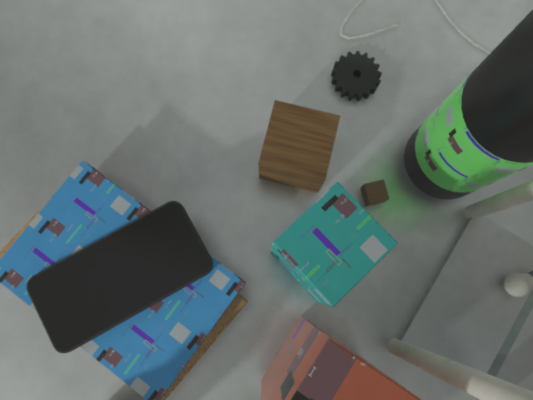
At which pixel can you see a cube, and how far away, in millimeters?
[297,146], 459 millimeters

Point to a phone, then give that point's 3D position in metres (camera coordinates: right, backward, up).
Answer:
[118,277], at (-0.130, -0.429, -0.068)

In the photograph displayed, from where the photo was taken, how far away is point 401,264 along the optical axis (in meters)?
0.505

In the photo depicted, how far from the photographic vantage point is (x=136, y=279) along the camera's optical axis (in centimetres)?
42.8

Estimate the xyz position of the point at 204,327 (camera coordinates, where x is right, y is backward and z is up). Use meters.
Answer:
(-0.055, -0.430, -0.112)

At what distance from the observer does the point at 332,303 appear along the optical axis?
375 mm

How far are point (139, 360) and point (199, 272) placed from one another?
0.302 feet

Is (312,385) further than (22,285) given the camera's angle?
No

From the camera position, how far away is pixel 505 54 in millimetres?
306

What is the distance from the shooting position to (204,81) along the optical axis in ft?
1.769

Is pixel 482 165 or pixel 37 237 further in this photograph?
pixel 37 237

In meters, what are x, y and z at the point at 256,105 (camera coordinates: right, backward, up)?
(-0.011, -0.535, 0.104)

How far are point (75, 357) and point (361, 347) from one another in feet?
0.939

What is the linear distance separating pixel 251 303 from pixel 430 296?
18.1 cm

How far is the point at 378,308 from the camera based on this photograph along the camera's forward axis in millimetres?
497

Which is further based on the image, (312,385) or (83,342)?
(83,342)

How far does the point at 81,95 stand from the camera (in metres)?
0.536

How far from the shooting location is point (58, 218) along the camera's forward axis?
0.446m

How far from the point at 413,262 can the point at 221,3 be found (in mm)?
358
